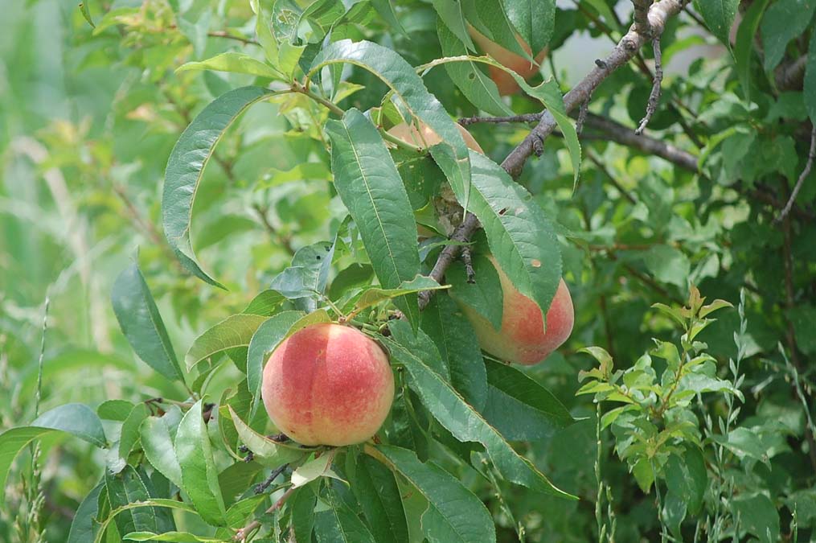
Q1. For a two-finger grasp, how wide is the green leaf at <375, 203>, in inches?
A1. Roughly 1.2 in.

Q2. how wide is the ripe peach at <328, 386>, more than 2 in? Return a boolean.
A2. True

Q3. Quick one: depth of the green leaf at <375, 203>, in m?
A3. Roughly 0.704 m.

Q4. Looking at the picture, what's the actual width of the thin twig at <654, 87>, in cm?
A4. Roughly 0.4 cm.

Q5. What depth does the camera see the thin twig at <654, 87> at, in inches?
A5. Roughly 31.4 in.

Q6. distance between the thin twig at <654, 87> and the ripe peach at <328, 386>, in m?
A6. Roughly 0.263 m.

